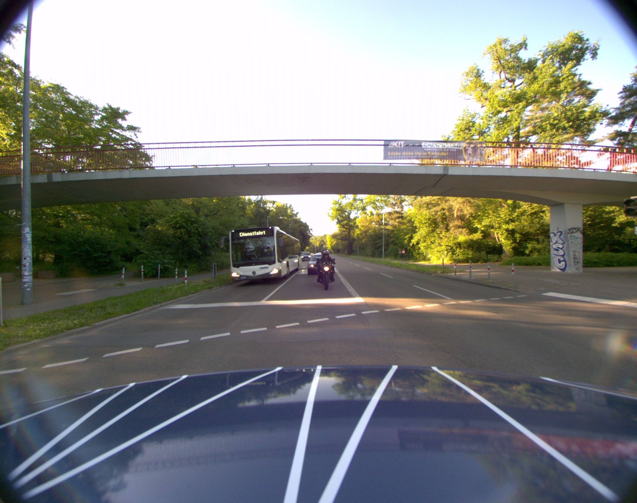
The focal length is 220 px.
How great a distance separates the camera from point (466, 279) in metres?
12.3

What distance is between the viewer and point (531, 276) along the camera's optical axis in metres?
12.0

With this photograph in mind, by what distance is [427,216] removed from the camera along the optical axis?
25.2 metres

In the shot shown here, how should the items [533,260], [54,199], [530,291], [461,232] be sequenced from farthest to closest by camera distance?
1. [461,232]
2. [533,260]
3. [54,199]
4. [530,291]

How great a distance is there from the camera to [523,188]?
38.7 ft

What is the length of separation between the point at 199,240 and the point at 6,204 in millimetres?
9637

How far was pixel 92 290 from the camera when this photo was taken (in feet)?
35.7

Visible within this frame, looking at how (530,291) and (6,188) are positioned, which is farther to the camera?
(6,188)

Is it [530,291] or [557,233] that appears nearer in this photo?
[530,291]

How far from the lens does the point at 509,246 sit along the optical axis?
21.2 m

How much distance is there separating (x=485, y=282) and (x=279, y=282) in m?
10.8

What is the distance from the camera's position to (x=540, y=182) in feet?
36.8

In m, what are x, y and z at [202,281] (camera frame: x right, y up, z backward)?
(-7.14, -1.64, -13.58)

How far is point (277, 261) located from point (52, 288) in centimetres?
1149

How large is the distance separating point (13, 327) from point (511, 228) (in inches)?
1181

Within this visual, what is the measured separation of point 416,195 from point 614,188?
9287 millimetres

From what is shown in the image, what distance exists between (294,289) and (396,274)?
8.91 m

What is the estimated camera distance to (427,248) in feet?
87.0

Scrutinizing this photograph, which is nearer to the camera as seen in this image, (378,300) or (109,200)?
(378,300)

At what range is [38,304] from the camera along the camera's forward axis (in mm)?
7960

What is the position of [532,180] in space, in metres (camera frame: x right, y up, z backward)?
(10.40, 3.60, -10.91)

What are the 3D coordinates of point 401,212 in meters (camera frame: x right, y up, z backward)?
(15.45, 7.86, -42.04)

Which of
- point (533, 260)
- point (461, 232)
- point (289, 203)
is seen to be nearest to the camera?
point (533, 260)
